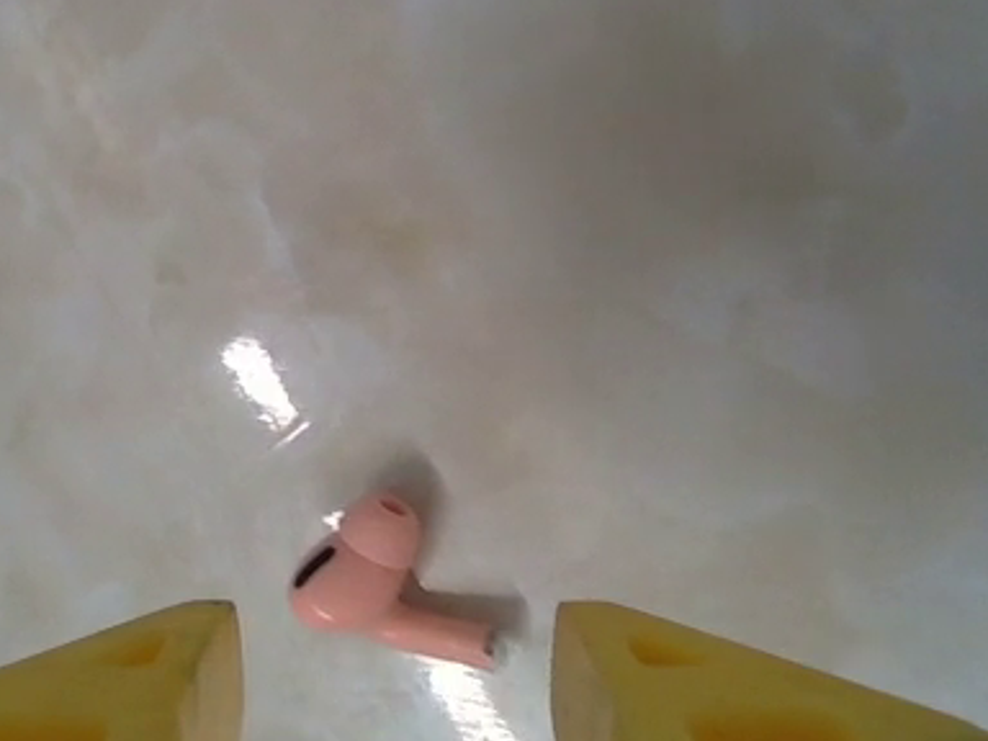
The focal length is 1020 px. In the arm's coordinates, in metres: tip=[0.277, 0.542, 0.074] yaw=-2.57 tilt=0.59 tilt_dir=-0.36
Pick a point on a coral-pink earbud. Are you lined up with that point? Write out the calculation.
Coral-pink earbud: pixel (348, 585)
Going straight down, the gripper lands at: (542, 514)
Error right in the picture ≈ -0.027 m
Error up in the picture ≈ -0.010 m
Picture right, in the arm's axes = (cos(yaw), sin(yaw)) = (cos(-2.57), sin(-2.57)) = (-0.841, -0.541)
Picture up, in the arm's axes = (-sin(yaw), cos(yaw)) = (0.541, -0.841)
Move = error right · picture right + error up · picture up = -0.027 · (-0.841, -0.541) + (-0.010) · (0.541, -0.841) = (0.017, 0.023) m
New position = tip + move = (0.277, 0.542) + (0.017, 0.023) = (0.294, 0.565) m
Distance to move = √(0.017² + 0.023²) = 0.029 m
Lined up (within 0.02 m)? 0.029 ≥ 0.02, so no
